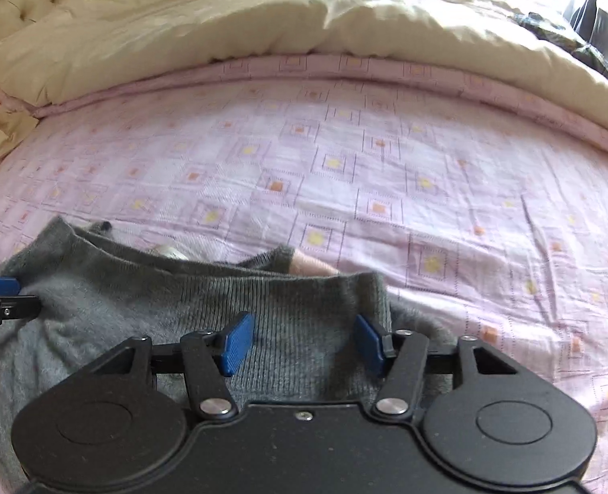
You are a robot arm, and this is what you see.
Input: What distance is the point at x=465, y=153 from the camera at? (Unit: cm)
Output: 24.9
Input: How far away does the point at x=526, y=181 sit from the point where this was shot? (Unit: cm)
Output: 22.7
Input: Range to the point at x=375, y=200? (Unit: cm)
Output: 21.7
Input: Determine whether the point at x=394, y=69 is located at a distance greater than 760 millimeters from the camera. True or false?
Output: false
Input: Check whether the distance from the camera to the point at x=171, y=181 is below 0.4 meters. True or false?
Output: true
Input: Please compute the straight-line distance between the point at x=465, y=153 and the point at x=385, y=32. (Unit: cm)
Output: 20.0
